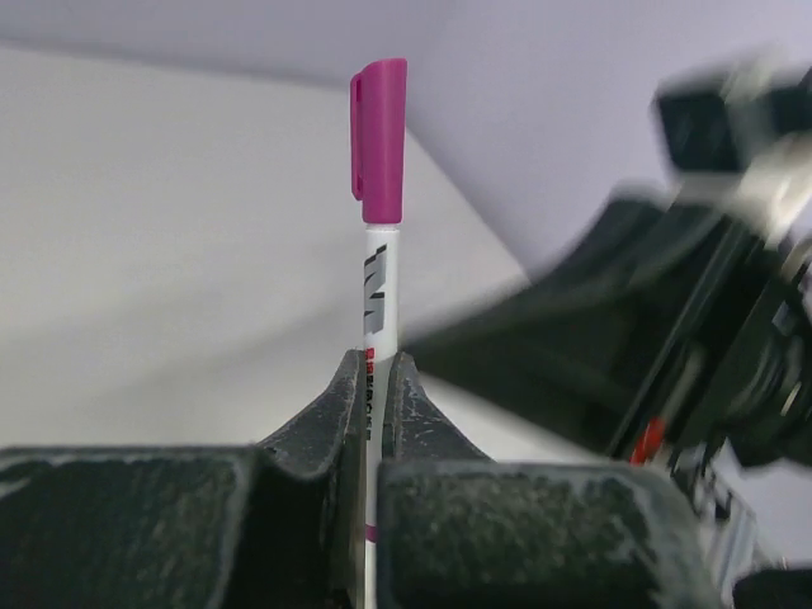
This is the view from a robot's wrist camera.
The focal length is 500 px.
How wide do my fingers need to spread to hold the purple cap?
around 1.4 centimetres

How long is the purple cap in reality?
around 3.8 centimetres

